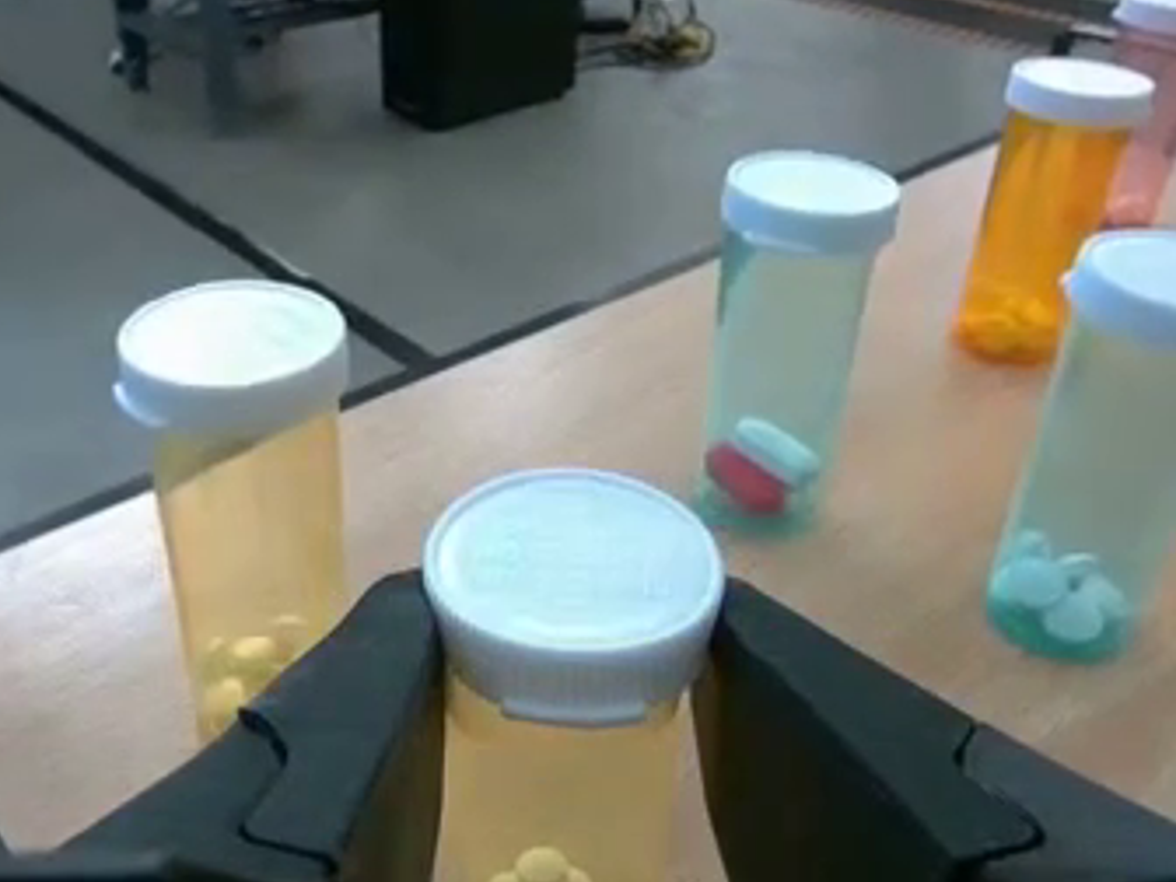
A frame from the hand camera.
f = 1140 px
6.2 cm wide hole, the white round cap seen at x=232, y=344 pass or not
=> Yes.
Which one is farther, camera-wise: the white round cap seen at x=232, y=344 or the yellow medicine bottle seen at x=572, y=572? Answer in a sentence.
=> The white round cap sits farther back.
